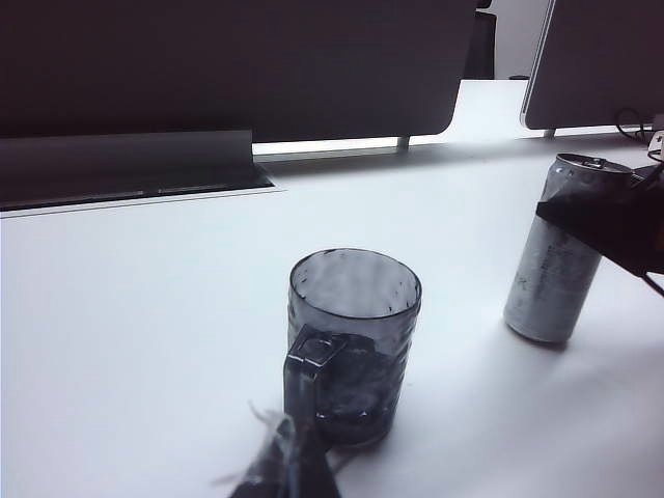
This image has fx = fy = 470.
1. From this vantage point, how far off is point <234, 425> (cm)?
It's 28.9cm away.
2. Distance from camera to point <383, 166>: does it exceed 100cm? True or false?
False
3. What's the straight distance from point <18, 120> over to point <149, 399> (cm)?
Around 46.3cm.
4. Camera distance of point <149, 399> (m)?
0.301m from the camera.
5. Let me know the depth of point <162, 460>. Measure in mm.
264mm from the camera.
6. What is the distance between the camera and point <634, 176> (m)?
Its depth is about 0.319m.
